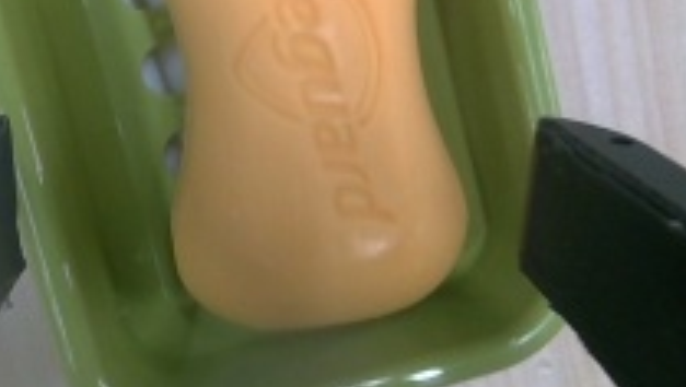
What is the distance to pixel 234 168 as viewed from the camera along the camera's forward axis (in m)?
0.12

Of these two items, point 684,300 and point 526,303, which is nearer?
point 684,300

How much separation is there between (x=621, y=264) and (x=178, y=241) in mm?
69

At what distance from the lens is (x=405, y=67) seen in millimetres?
117

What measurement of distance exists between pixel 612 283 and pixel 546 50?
0.06m

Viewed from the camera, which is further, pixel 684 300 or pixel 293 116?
pixel 293 116

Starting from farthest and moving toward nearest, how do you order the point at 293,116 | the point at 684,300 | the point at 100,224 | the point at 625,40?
the point at 625,40 > the point at 100,224 > the point at 293,116 > the point at 684,300

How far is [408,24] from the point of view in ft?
0.39

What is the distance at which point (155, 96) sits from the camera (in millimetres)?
138

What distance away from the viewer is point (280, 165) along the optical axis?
0.11 m

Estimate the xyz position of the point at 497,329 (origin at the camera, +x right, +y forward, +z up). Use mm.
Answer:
(26, 134, -23)

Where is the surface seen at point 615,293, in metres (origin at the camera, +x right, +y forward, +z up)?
(0.029, 0.087, -0.011)

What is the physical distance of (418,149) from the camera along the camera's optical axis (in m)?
0.12

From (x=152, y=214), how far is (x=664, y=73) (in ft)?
0.39

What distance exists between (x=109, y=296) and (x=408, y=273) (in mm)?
56

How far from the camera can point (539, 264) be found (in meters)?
0.10

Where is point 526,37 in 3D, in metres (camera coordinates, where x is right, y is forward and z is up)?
(0.031, 0.128, 0.027)

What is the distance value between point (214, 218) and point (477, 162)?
0.06m

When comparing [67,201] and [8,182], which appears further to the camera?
[67,201]

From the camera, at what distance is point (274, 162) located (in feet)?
0.37

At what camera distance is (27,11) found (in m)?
0.12

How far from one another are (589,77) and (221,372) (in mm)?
103

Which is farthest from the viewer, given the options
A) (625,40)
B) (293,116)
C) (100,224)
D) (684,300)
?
(625,40)
